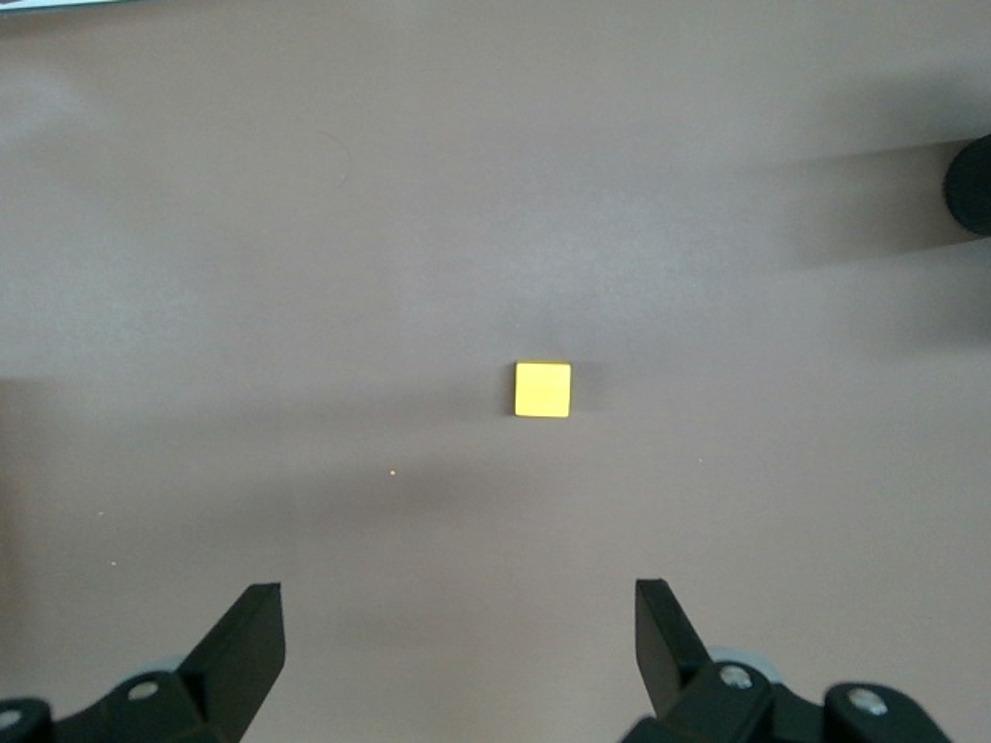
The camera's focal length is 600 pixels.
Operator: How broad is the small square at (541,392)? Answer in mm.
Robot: 52 mm
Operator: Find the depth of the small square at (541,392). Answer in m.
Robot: 0.550 m
